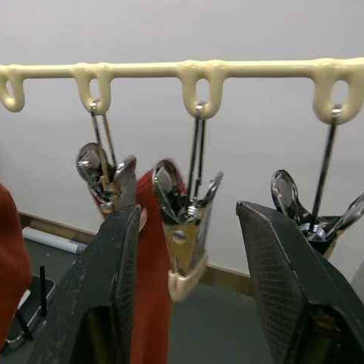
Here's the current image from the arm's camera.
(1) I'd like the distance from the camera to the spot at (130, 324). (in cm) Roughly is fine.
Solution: Estimated at 7 cm.
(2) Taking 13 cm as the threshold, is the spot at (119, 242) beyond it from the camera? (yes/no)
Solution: no
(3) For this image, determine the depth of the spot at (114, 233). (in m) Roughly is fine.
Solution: Depth: 0.08 m.
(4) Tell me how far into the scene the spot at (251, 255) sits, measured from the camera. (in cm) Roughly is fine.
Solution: The spot at (251, 255) sits about 10 cm away.
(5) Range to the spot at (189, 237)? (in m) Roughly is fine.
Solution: Maybe 0.17 m.
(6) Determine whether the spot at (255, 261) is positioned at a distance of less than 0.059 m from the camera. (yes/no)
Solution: no
